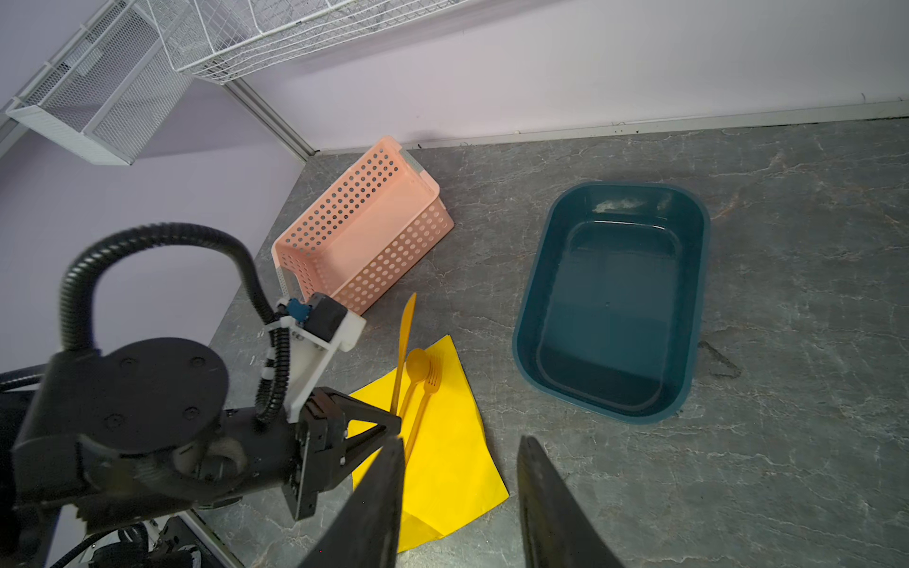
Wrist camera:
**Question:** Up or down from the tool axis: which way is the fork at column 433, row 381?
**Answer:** down

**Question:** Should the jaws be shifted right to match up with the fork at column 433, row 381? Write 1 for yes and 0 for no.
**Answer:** 0

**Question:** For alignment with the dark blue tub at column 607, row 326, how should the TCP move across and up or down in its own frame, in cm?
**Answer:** right: 17.9 cm, down: 13.6 cm

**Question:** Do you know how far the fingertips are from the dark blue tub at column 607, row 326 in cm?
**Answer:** 33.5 cm

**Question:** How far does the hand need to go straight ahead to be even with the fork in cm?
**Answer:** 26.8 cm

